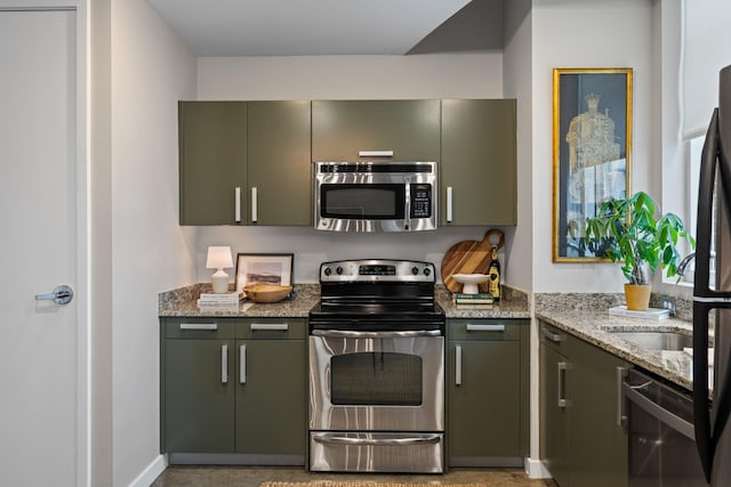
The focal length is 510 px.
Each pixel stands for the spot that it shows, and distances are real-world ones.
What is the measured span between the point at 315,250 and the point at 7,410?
1866mm

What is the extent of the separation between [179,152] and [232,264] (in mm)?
760

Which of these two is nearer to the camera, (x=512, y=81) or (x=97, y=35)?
(x=97, y=35)

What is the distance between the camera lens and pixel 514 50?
10.2 ft

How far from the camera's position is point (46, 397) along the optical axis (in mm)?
2266

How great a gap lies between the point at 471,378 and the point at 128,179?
6.66ft

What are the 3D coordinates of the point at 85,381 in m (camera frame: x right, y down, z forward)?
(-1.25, 0.62, 2.26)

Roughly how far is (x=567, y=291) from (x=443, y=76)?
1623mm

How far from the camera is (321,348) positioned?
108 inches

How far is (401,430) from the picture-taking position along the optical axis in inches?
108

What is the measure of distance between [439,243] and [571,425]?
146cm

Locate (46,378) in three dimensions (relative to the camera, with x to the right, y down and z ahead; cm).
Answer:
(-143, 60, 226)

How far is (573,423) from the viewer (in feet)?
7.41

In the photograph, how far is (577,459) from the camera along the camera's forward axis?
2219mm

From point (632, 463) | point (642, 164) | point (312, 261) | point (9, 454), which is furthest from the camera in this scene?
point (312, 261)

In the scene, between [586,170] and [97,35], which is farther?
[586,170]

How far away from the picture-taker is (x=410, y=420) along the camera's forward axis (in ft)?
9.02

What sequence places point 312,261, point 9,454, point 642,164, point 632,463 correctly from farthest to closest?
point 312,261 > point 642,164 > point 9,454 > point 632,463

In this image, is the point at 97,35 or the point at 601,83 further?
the point at 601,83

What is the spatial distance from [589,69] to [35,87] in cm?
272

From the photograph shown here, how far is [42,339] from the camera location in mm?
2262

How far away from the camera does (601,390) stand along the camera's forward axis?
6.47ft

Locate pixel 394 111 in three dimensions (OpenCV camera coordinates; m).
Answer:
(0.18, -0.81, 3.11)
